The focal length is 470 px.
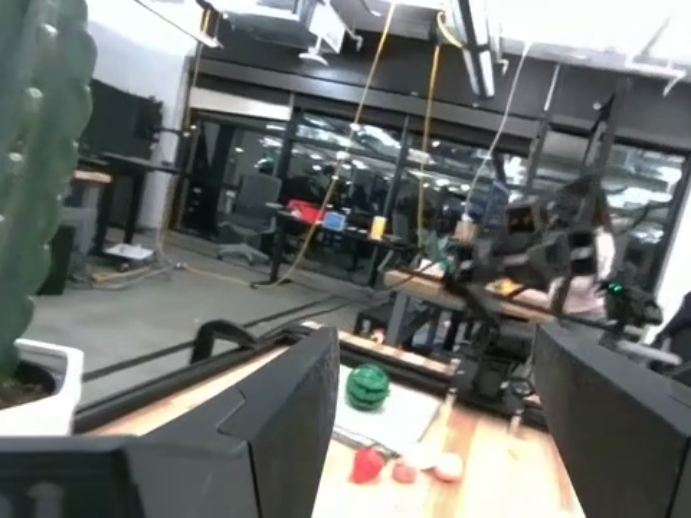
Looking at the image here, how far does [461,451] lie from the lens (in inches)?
23.11

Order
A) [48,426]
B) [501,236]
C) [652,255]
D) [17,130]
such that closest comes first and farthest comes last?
[17,130] → [48,426] → [501,236] → [652,255]

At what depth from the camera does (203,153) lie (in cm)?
515.9

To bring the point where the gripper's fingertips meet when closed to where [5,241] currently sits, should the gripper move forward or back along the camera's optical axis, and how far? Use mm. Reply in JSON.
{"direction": "forward", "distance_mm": 143}

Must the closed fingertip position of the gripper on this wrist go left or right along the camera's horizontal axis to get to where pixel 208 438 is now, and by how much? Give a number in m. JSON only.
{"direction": "left", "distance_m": 0.038}

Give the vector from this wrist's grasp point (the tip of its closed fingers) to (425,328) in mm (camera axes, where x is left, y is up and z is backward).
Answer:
(-495, -427, -2840)

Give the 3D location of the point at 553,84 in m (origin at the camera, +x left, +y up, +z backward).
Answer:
(-1.995, 1.679, -4.295)

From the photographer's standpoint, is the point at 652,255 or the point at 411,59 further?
the point at 411,59

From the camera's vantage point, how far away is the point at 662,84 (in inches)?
159.99

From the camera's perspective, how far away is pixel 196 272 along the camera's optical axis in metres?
4.693

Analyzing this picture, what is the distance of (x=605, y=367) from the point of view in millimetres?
76

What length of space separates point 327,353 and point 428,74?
194.22 inches

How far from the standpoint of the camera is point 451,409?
71.0 centimetres

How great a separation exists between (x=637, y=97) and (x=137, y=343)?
463.2cm

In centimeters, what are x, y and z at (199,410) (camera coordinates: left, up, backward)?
(2.1, -2.2, -6.8)

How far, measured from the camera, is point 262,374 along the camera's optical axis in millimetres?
80

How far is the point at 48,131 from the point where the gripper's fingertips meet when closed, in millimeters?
240

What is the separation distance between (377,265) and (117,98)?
99.28 inches

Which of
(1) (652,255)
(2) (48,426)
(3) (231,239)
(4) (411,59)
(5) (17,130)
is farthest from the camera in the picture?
(3) (231,239)

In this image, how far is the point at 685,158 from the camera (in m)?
3.968

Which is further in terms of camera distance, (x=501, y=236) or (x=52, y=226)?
(x=501, y=236)

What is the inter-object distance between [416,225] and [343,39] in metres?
2.147

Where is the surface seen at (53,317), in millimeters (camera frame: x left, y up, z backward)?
(1705, -344, -2898)

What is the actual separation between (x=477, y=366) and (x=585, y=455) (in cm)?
79.5

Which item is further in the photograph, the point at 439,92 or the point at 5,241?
the point at 439,92

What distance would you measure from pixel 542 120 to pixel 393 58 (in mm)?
1593

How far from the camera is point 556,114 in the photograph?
4.297 metres
